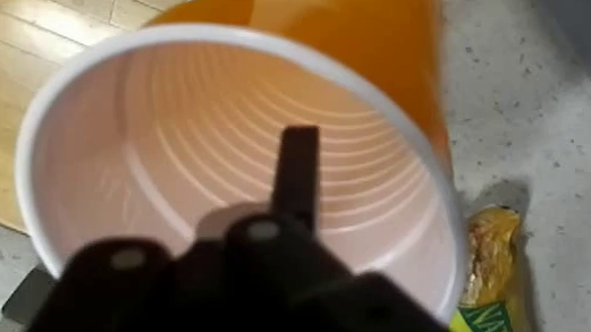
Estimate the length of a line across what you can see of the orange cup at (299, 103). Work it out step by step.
Actual span ~ 7.2 cm
Endpoints: (55, 74), (443, 121)
Span in pixels = sqrt((443 - 55)**2 + (121 - 74)**2) = 391 px
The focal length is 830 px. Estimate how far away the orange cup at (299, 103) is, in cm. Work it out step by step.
Depth = focal length * actual span / span in pixels = 830 * 7.2 / 391 = 15.3 cm
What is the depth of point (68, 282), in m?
0.106
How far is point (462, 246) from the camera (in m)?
0.154
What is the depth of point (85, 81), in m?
0.158
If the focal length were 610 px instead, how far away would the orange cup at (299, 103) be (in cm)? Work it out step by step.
Depth = focal length * actual span / span in pixels = 610 * 7.2 / 391 = 11.2 cm
